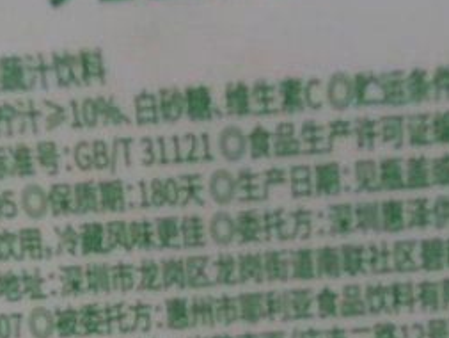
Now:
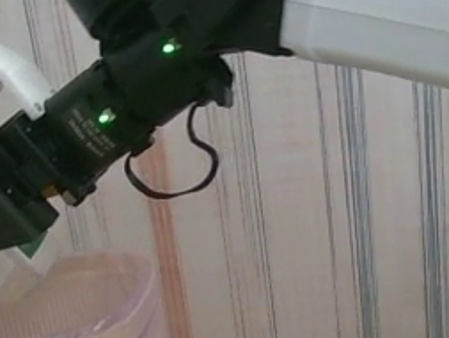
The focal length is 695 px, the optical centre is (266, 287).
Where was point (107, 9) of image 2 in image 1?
moved
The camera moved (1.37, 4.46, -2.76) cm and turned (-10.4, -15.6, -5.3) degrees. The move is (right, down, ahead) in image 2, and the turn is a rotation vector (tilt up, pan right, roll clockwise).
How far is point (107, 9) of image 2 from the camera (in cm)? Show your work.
Same point in image 1: it moved, so can't triangulate
Depth ~ 40.5 cm
